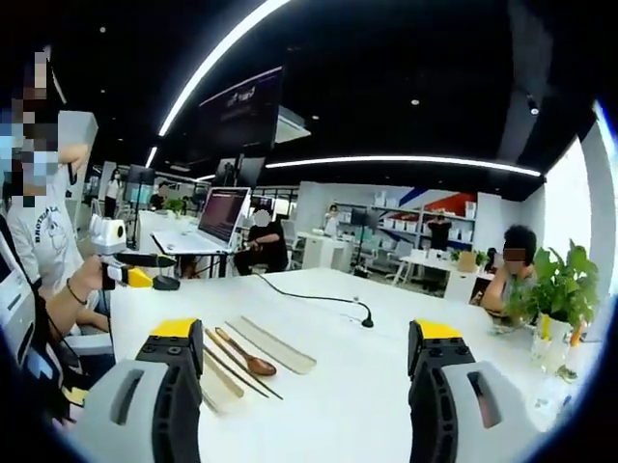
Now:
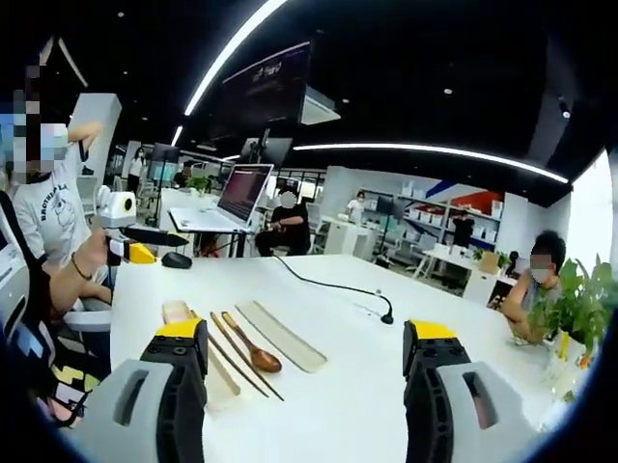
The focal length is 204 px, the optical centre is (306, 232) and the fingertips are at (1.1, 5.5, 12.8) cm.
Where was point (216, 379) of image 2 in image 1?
[219, 384]
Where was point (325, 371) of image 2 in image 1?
[317, 372]
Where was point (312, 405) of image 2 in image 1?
[308, 401]
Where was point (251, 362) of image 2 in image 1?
[248, 368]
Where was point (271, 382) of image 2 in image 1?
[268, 384]
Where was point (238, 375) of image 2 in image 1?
[237, 380]
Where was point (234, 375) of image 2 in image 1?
[234, 380]
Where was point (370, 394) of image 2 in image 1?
[360, 389]
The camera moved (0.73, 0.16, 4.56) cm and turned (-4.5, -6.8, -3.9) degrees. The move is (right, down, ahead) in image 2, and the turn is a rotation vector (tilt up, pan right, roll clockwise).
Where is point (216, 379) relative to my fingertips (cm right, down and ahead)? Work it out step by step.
Match in image 1: (219, 384)
Lens distortion: too large to triangulate
Depth: about 21.1 cm
Right of the camera: about -12.6 cm
Down from the camera: about 20.8 cm
Offset = (right, down, depth) - fingertips = (-12.6, 20.8, 21.1) - (1.1, 5.5, 12.8) = (-13.7, 15.3, 8.3) cm
Between the fingers? no
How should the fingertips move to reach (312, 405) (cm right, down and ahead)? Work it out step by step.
Match in image 1: (308, 401)
Lens distortion: too large to triangulate
Depth: about 20.5 cm
Right of the camera: about 0.9 cm
Down from the camera: about 24.0 cm
Offset = (right, down, depth) - fingertips = (0.9, 24.0, 20.5) - (1.1, 5.5, 12.8) = (-0.2, 18.5, 7.7) cm
Between the fingers? no
